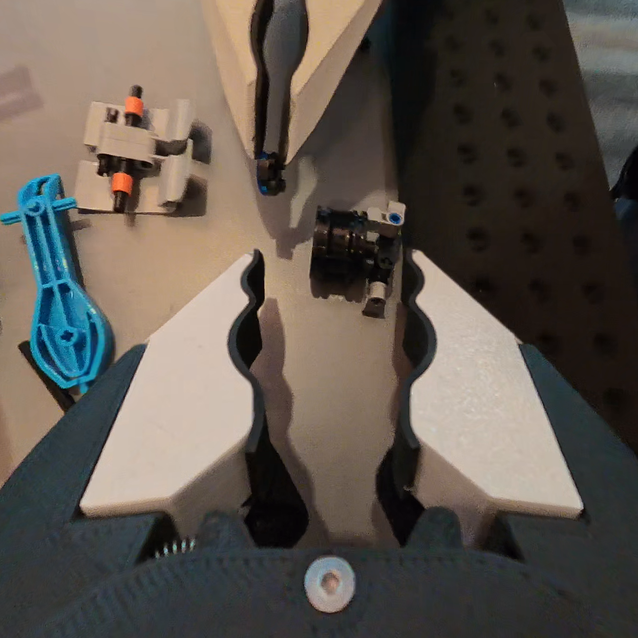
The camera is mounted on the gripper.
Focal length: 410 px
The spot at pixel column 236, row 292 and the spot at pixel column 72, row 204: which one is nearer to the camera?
spot at pixel column 236, row 292

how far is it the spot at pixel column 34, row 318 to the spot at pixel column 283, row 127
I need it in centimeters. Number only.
11.8

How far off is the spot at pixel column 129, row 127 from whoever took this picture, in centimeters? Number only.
18.0

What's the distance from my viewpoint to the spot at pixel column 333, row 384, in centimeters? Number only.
17.2

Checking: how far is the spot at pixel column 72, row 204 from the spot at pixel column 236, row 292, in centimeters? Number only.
10.8

